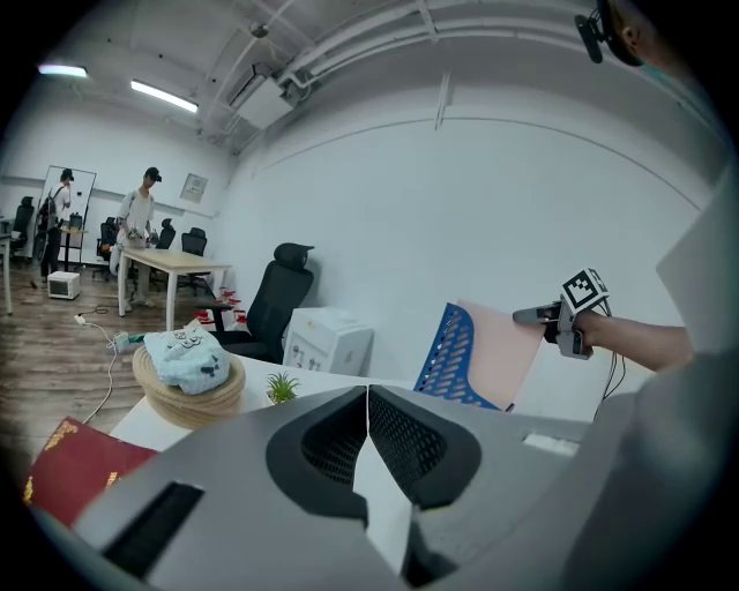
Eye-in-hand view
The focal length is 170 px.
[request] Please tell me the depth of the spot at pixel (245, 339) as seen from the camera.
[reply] 104.9 cm
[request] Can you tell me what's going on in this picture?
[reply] A fisheye view from a gripper shows a white table with a woven basket, a small plant and a blue perforated holder with a pale pink sheet held by a second gripper, while two people in caps stand in the office-like room behind.
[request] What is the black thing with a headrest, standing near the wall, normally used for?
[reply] It is an office chair, used for sitting on, usually at a desk.
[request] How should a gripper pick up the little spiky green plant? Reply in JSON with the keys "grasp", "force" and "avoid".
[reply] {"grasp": "hold it by the pot rather than the leaves", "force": "gentle", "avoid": "crushing the leaves or tipping the pot over"}
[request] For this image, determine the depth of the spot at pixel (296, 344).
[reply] 76.0 cm
